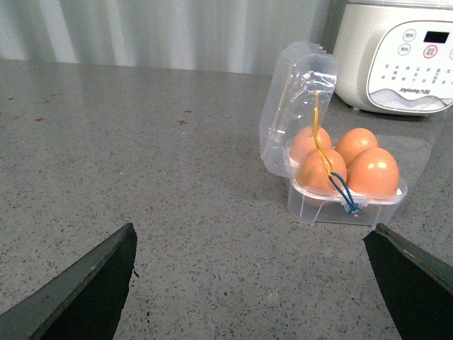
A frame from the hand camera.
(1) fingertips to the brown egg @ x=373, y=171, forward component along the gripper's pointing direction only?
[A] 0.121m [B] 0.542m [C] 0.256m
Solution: [A] 0.121m
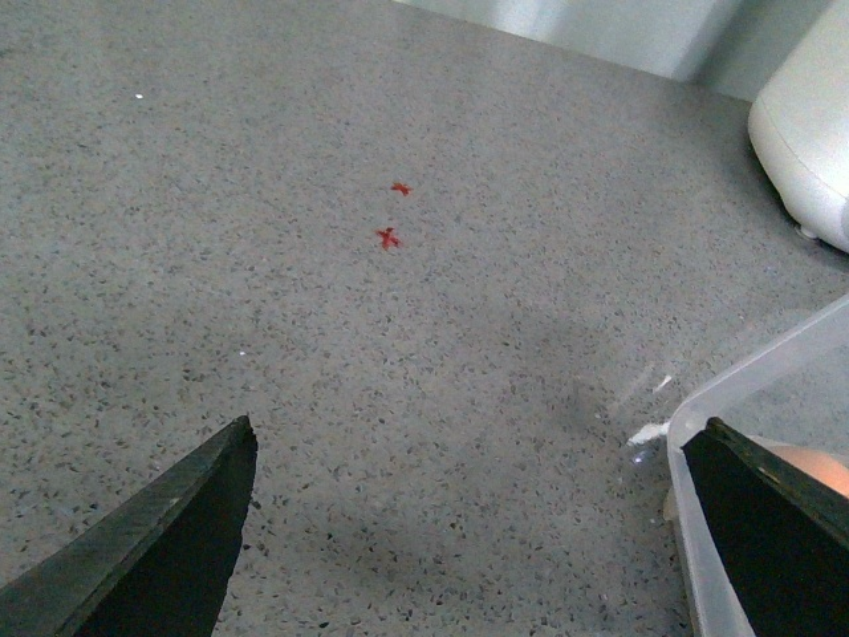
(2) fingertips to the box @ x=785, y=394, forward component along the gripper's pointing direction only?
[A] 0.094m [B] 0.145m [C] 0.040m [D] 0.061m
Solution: [B] 0.145m
